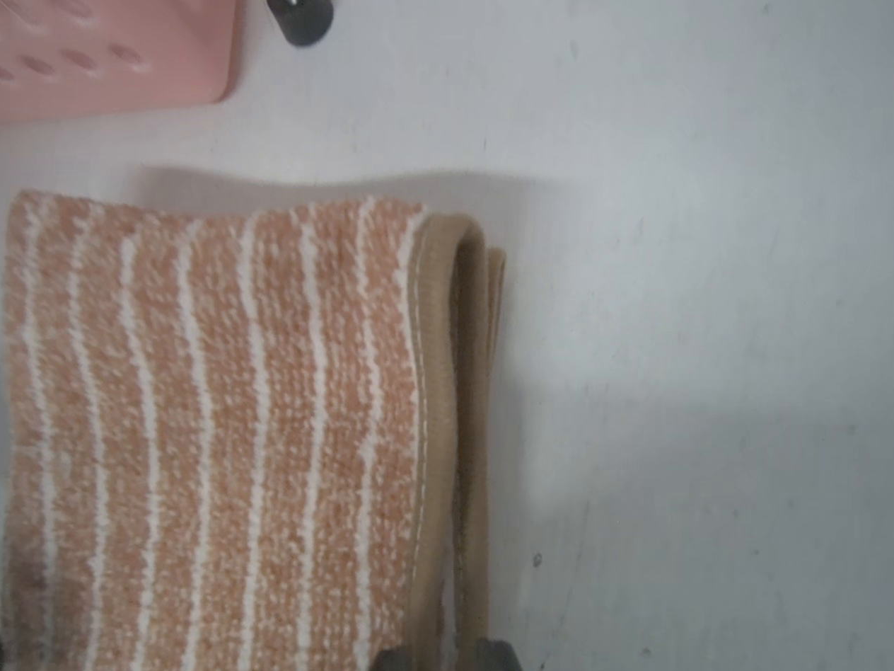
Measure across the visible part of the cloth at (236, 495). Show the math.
True size ≈ 12.4 cm
Edge pixels: (10, 492), (485, 500)
Apparent size = √((485 − 10)² + (500 − 492)²) = 475 px
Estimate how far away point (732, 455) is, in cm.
10.3
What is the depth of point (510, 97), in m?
0.121
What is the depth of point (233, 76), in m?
0.140
